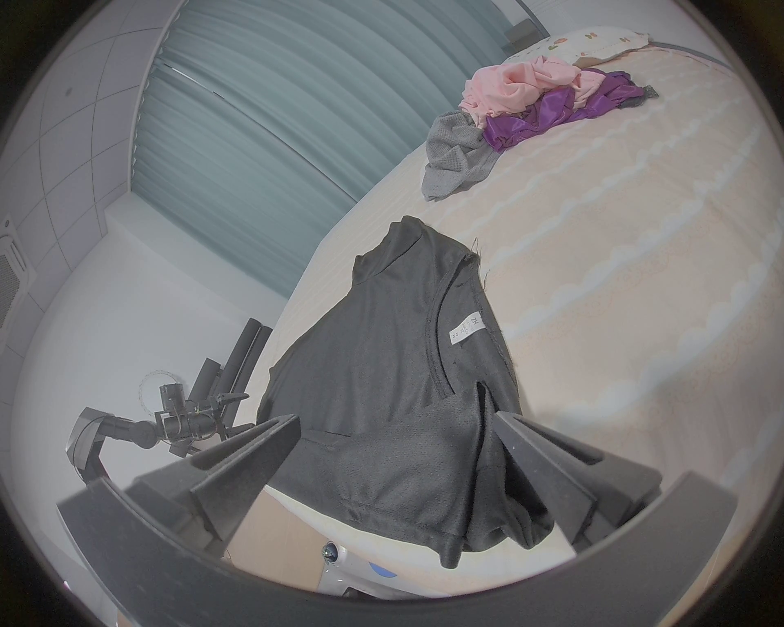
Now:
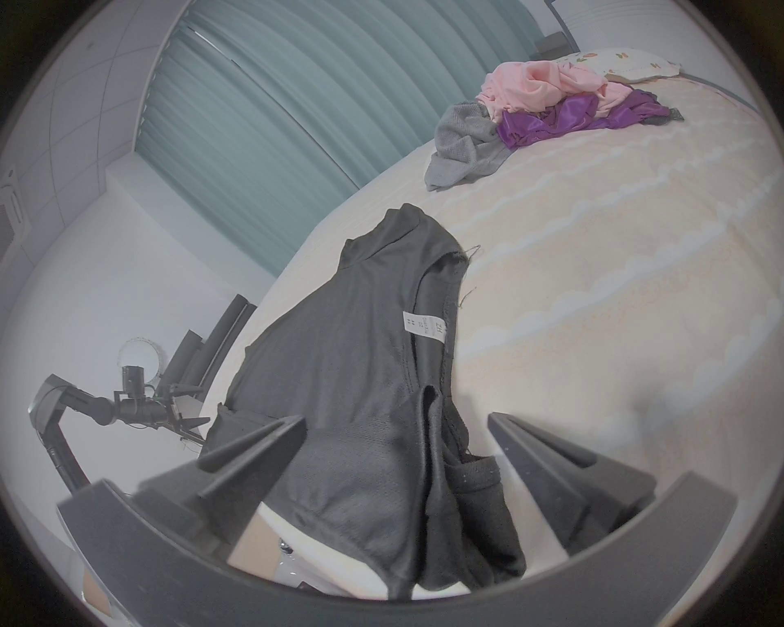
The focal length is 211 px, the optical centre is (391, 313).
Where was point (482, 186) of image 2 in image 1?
[477, 193]
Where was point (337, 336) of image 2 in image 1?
[364, 348]
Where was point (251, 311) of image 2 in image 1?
[267, 334]
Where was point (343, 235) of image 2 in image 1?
[350, 252]
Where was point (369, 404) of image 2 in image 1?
[404, 403]
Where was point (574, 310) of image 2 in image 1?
[569, 301]
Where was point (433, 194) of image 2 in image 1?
[432, 204]
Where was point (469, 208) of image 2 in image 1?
[468, 216]
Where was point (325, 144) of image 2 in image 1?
[317, 163]
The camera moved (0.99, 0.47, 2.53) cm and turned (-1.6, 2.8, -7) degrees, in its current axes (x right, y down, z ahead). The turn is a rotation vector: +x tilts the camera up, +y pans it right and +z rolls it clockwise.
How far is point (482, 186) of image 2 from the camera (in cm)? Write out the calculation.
Same point in image 1: (477, 193)
Lens distortion: too large to triangulate
Depth ≈ 25.6 cm
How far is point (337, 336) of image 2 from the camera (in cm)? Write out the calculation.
Same point in image 1: (364, 348)
Lens distortion: small
With the camera's turn undone = (364, 348) rotated by (1.6, -2.8, 7) degrees = (350, 338)
Shift in x = 350 - 337 = 13 px
Pixels from centre = 350 - 391 = -41 px
Depth = (focal length · move right - pixels from centre · move ahead) / shift = (211 · 0.99 - (-41) · 2.53) / 13 = (208.89 - (-103.73)) / 13 = 312.62 / 13 = 24.0 cm
